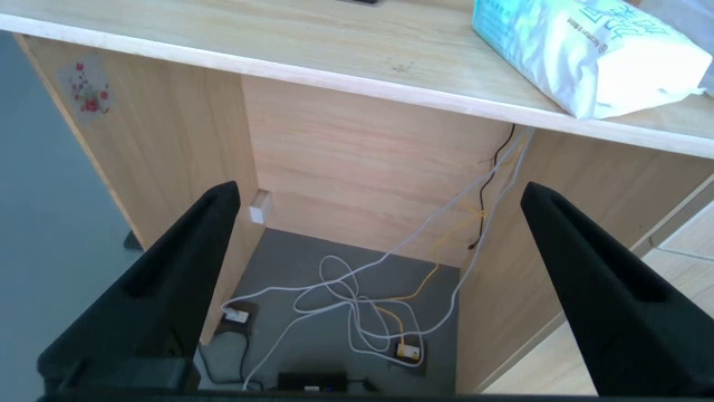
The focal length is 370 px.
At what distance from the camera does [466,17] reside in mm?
456

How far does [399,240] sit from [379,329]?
285 mm

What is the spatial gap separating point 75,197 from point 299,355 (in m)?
1.03

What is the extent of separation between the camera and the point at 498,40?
0.39 meters

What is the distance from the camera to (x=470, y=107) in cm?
32.9

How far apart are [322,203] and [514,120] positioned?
2.803ft

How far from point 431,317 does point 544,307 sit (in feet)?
1.75

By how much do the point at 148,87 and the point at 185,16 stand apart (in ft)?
0.80

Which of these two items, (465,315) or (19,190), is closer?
(465,315)

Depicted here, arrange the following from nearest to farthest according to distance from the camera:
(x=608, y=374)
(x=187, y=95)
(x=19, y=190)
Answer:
(x=608, y=374) < (x=187, y=95) < (x=19, y=190)

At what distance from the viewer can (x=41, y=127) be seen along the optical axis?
153.6 centimetres

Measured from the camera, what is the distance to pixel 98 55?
19.34 inches

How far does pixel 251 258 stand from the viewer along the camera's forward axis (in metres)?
1.22

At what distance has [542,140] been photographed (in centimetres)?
76.3

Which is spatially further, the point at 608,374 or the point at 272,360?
the point at 272,360

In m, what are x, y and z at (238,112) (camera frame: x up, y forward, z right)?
(0.228, 0.899, -0.295)

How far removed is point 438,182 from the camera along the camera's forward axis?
99.0 centimetres

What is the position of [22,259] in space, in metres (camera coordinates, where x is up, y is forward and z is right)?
(-0.176, 1.188, -1.095)

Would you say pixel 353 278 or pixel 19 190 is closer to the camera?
pixel 353 278

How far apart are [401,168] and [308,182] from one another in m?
0.28

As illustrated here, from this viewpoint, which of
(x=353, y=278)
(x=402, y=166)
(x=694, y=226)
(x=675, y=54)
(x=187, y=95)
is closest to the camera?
(x=675, y=54)

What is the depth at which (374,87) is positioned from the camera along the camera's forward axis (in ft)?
1.09

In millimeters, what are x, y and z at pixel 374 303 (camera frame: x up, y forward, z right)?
(-302, 1143, 47)
